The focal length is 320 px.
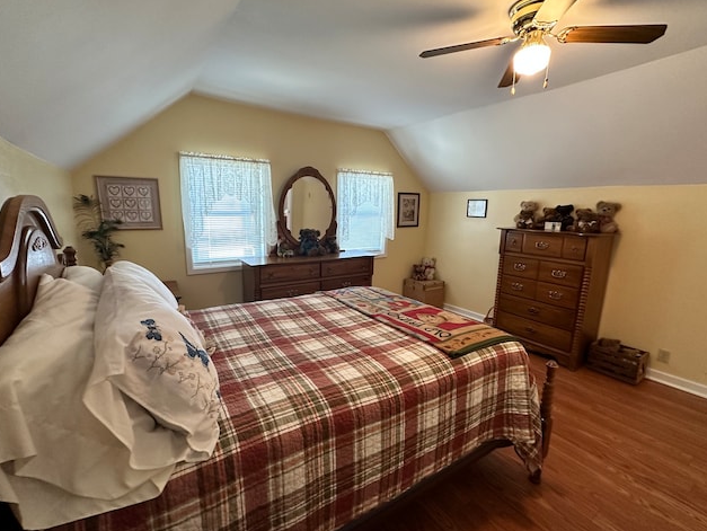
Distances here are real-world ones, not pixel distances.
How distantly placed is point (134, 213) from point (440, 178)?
3648 mm

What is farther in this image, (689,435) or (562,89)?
(562,89)

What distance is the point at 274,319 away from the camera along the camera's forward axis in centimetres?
201

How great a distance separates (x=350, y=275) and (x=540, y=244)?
201 cm

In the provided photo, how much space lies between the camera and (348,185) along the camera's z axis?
161 inches

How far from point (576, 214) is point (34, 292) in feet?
13.1

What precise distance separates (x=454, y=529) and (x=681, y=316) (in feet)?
9.10

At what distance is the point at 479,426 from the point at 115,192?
3325mm

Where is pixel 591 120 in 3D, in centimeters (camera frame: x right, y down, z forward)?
(200, -122, 267)

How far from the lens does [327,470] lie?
1.12 meters

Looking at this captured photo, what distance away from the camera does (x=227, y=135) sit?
3.23m

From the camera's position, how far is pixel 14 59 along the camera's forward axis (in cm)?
92

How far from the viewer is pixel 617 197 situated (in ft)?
9.96

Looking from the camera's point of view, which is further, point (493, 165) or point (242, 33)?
point (493, 165)

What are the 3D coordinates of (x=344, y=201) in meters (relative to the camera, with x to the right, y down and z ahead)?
(-0.12, -0.83, 4.08)

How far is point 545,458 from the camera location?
1902 mm

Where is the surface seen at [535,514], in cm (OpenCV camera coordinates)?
(92, 126, 160)

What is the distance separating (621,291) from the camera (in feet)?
10.1

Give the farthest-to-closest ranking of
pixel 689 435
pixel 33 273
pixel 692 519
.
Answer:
pixel 689 435 > pixel 692 519 > pixel 33 273

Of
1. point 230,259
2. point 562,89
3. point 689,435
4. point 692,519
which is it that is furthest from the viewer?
point 230,259

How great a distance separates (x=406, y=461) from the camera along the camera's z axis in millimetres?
1321

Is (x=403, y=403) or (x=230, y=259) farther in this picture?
(x=230, y=259)

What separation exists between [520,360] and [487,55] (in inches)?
75.7
